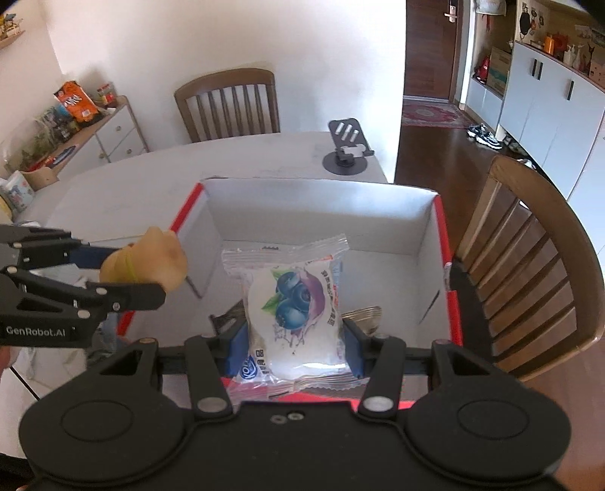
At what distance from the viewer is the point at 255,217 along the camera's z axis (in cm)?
35.8

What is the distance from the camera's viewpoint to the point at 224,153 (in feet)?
1.87

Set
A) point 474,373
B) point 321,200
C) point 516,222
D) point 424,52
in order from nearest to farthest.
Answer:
point 474,373
point 321,200
point 516,222
point 424,52

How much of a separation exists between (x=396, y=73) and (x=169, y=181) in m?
1.06

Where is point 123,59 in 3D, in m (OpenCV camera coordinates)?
(-0.799, -0.923, 0.870)

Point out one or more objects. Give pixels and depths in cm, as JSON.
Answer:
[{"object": "packet", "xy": [292, 305], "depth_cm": 13.0}, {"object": "toy", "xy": [148, 258], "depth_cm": 16.7}, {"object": "box", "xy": [321, 207], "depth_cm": 32.5}]

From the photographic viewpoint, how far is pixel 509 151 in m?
1.76

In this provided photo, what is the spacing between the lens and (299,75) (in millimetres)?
1034

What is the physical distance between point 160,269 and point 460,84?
10.547 ft

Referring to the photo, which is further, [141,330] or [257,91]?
[257,91]

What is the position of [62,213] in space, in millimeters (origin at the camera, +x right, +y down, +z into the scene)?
(-615, -118, 546)

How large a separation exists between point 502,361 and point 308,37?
1292 millimetres

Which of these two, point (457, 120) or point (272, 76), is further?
point (457, 120)

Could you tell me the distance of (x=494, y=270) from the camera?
581mm

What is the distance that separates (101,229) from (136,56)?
100.7 centimetres

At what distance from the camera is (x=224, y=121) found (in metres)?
1.18

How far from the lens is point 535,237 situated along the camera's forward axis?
121.3 centimetres

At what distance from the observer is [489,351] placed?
53.8cm
